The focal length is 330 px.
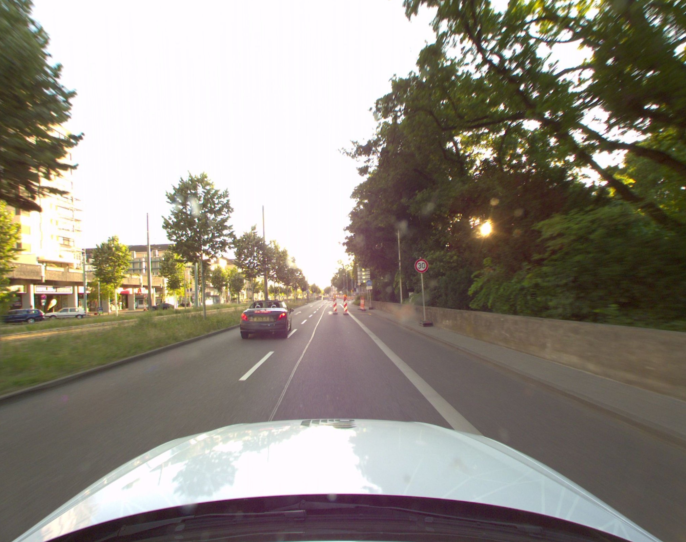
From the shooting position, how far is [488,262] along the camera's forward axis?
10.5 m

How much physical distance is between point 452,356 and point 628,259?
374 centimetres

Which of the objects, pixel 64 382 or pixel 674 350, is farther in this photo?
pixel 64 382

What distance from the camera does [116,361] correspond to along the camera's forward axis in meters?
6.80

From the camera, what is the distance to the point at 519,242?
9627 millimetres

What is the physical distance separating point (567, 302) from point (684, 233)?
2.15m

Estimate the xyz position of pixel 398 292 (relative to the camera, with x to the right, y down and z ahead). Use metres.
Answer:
(4.68, 1.86, 28.74)

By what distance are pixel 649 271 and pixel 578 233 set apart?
7.58 feet

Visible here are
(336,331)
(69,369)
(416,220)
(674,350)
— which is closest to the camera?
(674,350)

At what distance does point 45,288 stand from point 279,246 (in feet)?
110

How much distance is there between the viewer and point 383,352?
864cm

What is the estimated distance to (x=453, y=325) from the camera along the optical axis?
39.2 feet

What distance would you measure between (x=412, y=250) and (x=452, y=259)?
5163 mm

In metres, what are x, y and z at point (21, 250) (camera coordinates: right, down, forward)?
(-16.97, -1.08, 16.39)

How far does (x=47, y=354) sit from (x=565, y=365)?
10.7m

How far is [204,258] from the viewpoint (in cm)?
1576

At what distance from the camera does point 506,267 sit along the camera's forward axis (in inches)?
398

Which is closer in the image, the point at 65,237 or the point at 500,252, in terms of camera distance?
the point at 500,252

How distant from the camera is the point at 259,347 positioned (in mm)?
9394

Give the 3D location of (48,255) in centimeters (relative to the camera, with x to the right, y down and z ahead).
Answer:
(-4941, -256, 5239)

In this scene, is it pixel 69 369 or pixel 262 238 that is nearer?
pixel 69 369

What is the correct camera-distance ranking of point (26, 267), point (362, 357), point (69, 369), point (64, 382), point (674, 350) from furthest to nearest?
point (26, 267)
point (362, 357)
point (69, 369)
point (64, 382)
point (674, 350)

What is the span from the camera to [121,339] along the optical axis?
28.0ft
